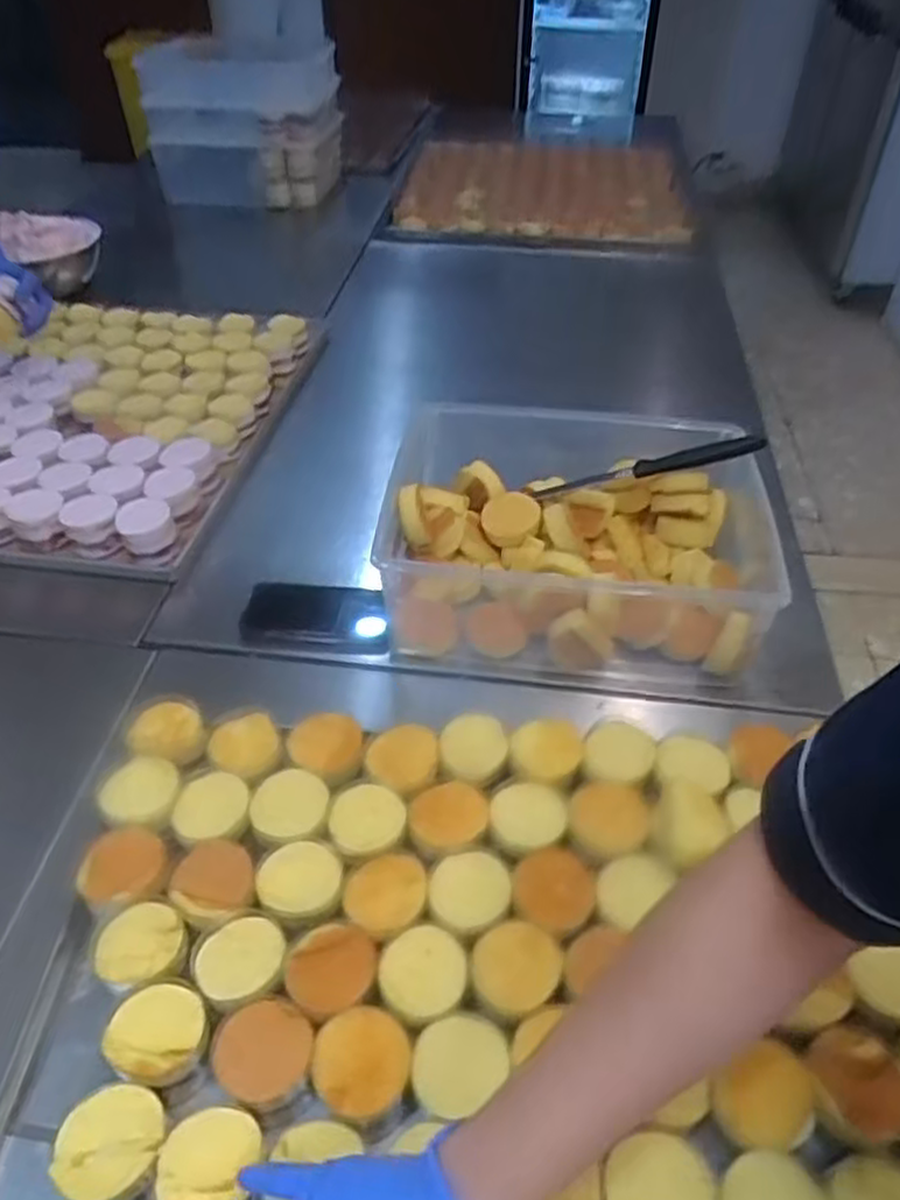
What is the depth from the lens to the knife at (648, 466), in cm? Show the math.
Edges: (535, 498), (766, 440)
Physical size across the view ≈ 24.8 cm
Size in the image = √((766 − 535)² + (498 − 440)²) = 238 px
Focal length ≈ 810 px
Distance = focal length × physical size / size in the image = 810 × 24.8 / 238 = 84.4 cm
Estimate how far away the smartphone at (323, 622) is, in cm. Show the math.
Edges: (240, 618), (388, 627)
Physical size across the view ≈ 14.3 cm
Size in the image = √((388 − 240)² + (627 − 618)²) = 148 px
Distance = focal length × physical size / size in the image = 810 × 14.3 / 148 = 78.3 cm
